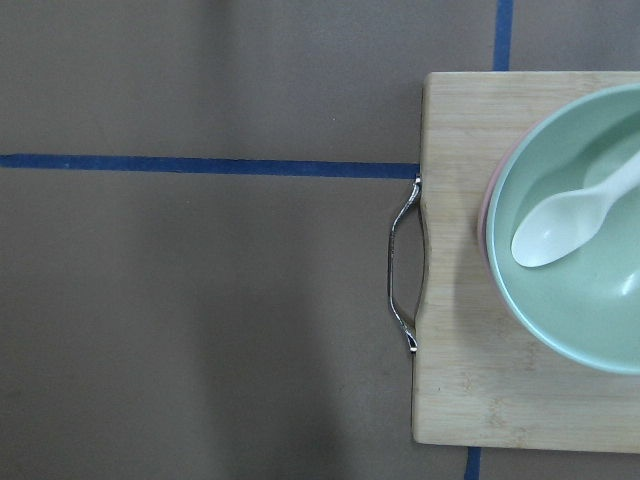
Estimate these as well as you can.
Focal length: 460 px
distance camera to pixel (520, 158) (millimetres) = 227
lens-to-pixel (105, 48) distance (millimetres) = 310
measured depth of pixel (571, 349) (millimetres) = 226
